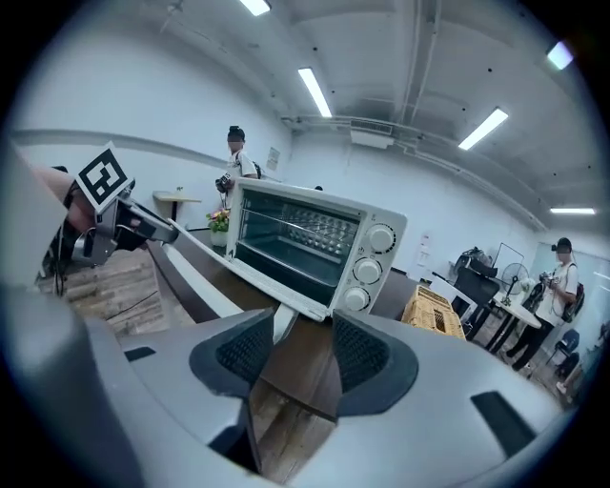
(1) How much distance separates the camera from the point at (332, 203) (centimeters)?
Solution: 26.8 centimeters
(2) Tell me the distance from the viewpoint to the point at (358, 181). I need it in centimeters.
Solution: 341.2 centimeters
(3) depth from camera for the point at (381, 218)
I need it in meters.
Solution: 0.229 meters
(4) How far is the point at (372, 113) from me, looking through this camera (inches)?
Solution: 97.4 inches
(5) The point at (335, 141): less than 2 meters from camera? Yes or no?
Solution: no
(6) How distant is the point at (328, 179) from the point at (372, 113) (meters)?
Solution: 1.980 meters
